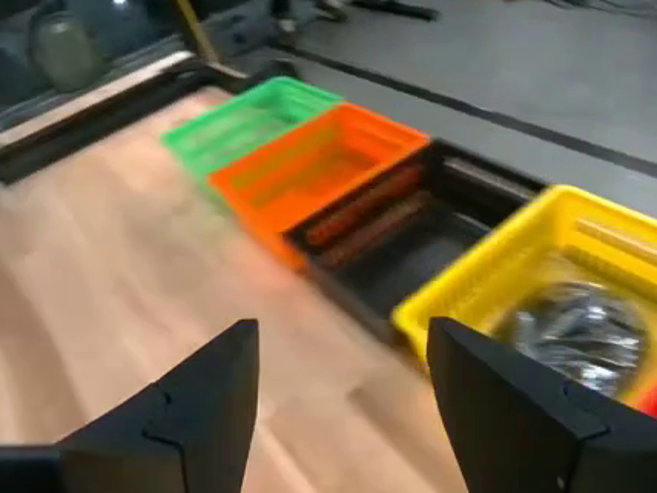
I wonder if the spot at (574, 102) is further away from the camera than the spot at (301, 218). Answer yes or no.
Answer: yes
how far the spot at (467, 218) from the spot at (353, 143)
I need it in centimeters. Number only.
Answer: 14
Please give distance of the spot at (301, 218) from the spot at (275, 410). I need it in centimeters. Number only.
Answer: 13
From this vantage point, how far off is the spot at (467, 218), in centimeters? Number only.
Answer: 40
